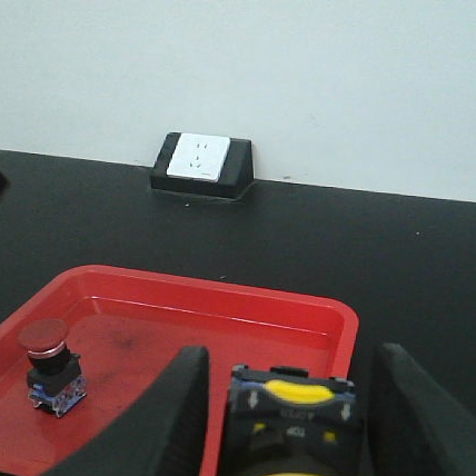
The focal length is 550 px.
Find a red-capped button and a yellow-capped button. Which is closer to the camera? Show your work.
Red-capped button: at (43, 334), depth ≈ 44.6 cm
Yellow-capped button: at (301, 394), depth ≈ 10.9 cm
Compare the depths: 10.9 < 44.6
Answer: yellow-capped button
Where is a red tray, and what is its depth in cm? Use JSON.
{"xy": [130, 319], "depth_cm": 58.8}
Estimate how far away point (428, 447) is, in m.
0.083
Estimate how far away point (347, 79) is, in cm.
82.5
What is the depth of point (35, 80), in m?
0.957
